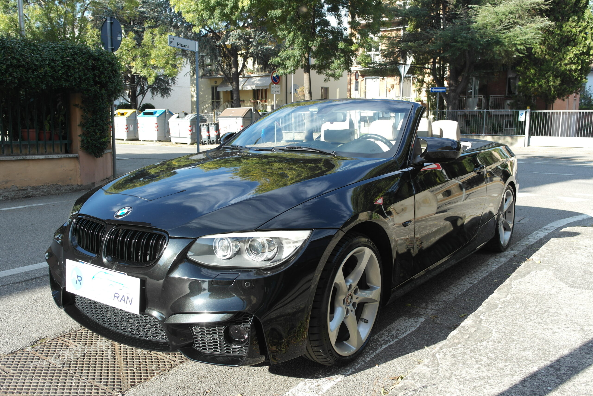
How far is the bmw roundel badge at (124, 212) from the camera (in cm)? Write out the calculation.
Edges: (114, 217), (131, 207)
Actual size ~ 8.8 cm
Size in the image = sqrt((131 - 114)**2 + (217 - 207)**2) = 20 px
Focal length ~ 490 px
Distance = focal length * actual size / size in the image = 490 * 8.8 / 20 = 215.6 cm
